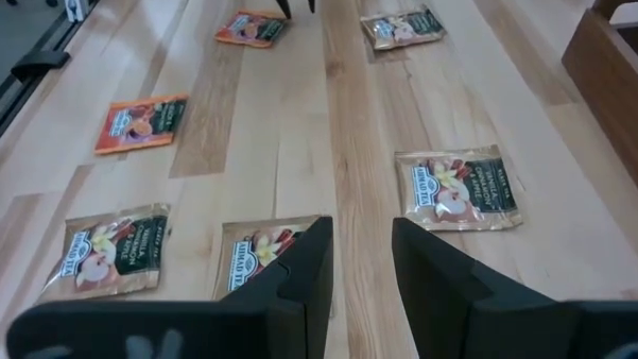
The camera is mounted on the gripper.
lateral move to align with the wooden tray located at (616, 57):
Right by 19.4cm.
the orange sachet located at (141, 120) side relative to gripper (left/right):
Left.
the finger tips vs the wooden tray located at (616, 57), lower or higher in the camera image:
Lower.
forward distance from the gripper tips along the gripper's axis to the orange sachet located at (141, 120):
21.7cm.
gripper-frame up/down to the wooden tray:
Up by 4.5cm.
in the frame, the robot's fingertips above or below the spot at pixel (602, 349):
Above.
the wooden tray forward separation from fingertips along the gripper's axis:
16.2cm.
